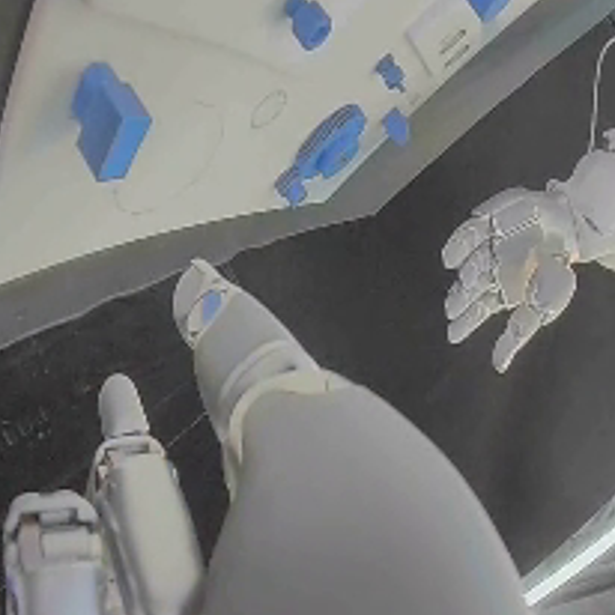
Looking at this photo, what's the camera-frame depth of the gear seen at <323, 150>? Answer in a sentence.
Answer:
The z-distance from the camera to the gear seen at <323, 150> is 0.304 meters.
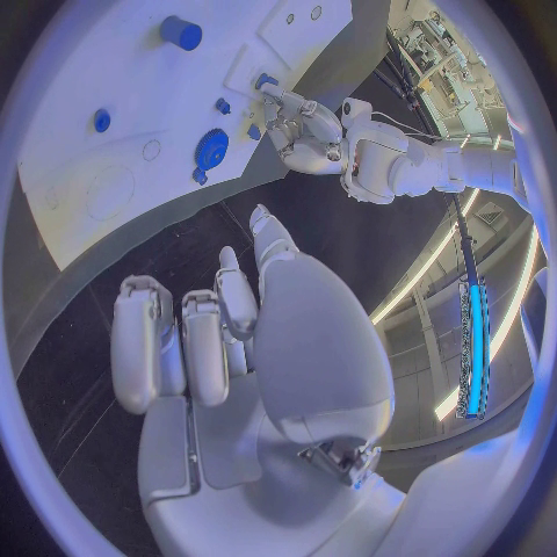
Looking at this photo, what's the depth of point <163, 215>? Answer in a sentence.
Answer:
The z-distance from the camera to point <163, 215> is 0.227 meters.
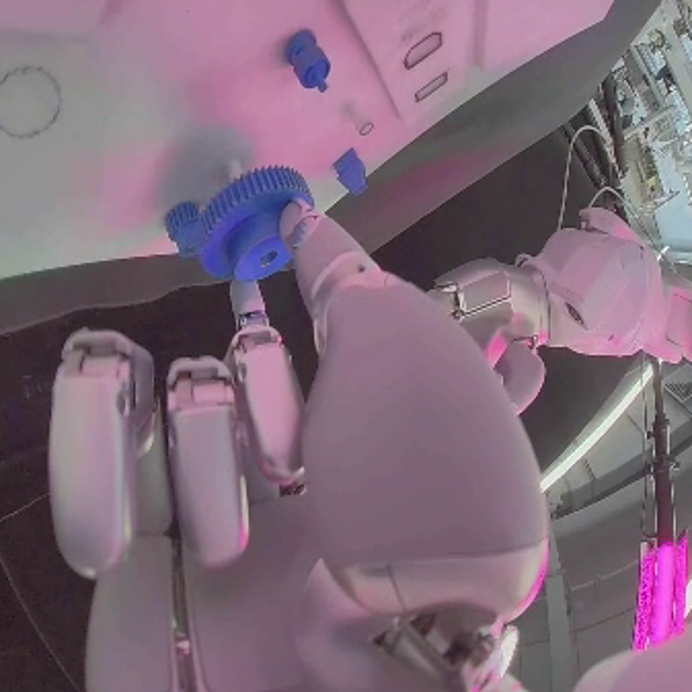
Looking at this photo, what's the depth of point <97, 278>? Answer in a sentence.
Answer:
The z-distance from the camera to point <97, 278> is 0.131 meters.
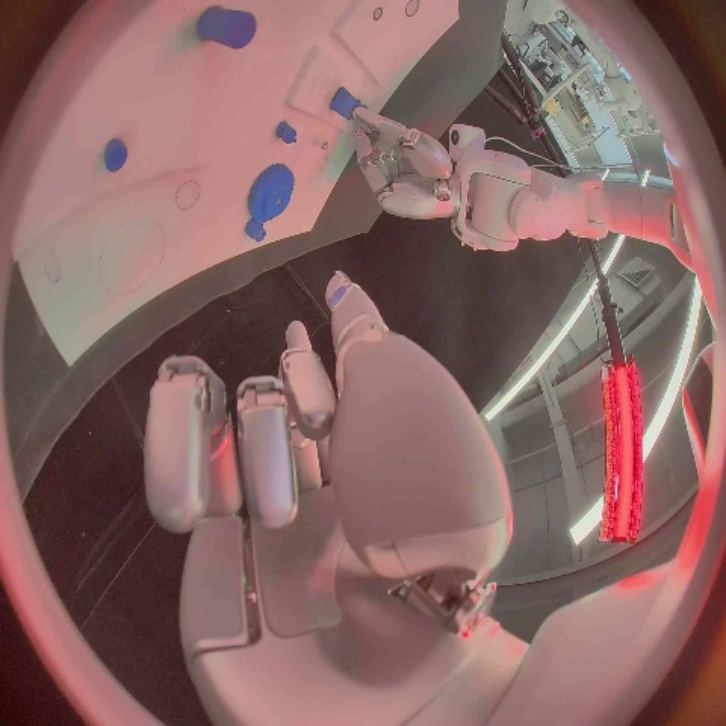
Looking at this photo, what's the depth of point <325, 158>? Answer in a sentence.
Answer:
The z-distance from the camera to point <325, 158> is 0.225 meters.
